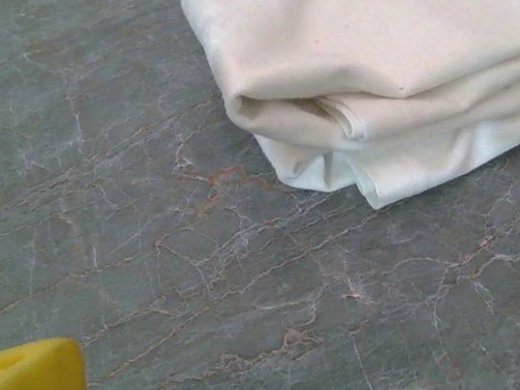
Q: How far is it, along the gripper's heading, from the fingertips to the folded t-shirts located at (429,36)? (in centimetres) Just the number.
A: 12.6
Q: Tell me if the folded t-shirts located at (429,36) is further right than the fingers.
A: Yep
Q: To aim the TCP right at the folded t-shirts located at (429,36), is that up or down in the image?
A: up
